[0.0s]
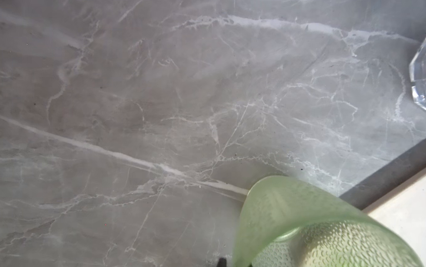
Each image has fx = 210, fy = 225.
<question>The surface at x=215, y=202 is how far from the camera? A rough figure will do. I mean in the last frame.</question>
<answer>173 mm</answer>
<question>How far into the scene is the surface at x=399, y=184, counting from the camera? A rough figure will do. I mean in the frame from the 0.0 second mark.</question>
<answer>152 mm</answer>
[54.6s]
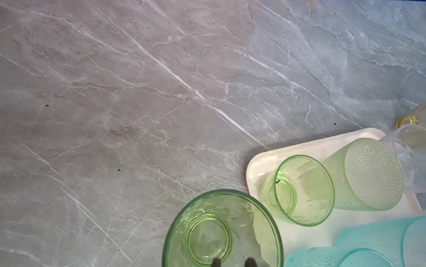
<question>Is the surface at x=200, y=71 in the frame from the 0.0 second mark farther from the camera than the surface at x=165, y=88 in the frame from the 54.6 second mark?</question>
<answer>no</answer>
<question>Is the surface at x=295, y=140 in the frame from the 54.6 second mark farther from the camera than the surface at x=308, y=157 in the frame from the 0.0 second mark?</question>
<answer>yes</answer>
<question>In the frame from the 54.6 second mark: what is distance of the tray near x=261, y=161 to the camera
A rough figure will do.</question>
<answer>304 mm</answer>
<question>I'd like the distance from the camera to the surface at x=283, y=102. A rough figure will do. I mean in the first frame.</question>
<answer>161 mm</answer>
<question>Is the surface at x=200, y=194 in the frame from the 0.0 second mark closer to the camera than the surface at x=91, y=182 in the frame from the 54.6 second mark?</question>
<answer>yes</answer>
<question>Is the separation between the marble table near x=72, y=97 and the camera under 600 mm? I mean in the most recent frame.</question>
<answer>yes</answer>
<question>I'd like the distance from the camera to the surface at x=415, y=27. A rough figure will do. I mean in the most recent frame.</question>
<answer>474 mm</answer>
